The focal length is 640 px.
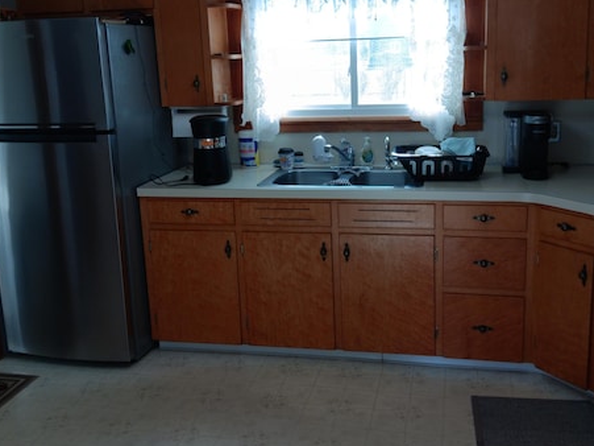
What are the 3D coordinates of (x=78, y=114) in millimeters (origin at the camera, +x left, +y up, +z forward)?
(981, 489, 2907)

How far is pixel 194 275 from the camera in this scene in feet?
10.5

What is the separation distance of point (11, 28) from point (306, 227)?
5.23 feet

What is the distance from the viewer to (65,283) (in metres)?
3.16

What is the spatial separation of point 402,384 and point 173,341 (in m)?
1.19

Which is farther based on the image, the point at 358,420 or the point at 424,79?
the point at 424,79

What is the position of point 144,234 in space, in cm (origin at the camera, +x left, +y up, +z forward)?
(75, -5, 321)

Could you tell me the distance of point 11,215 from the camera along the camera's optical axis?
316 cm

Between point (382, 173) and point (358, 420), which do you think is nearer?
point (358, 420)

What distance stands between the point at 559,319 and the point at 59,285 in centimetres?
230

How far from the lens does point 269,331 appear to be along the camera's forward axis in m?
3.19

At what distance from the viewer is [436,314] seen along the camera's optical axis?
117 inches

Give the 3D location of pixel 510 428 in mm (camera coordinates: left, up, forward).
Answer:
(-848, -811, 2575)

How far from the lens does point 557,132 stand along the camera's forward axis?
3154mm

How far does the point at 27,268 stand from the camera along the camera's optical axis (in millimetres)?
3205

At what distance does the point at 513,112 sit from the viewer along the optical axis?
310 centimetres

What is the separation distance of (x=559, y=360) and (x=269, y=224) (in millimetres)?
1416

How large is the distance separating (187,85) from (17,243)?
113 cm

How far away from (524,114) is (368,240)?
0.99 m

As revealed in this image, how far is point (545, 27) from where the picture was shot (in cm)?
278
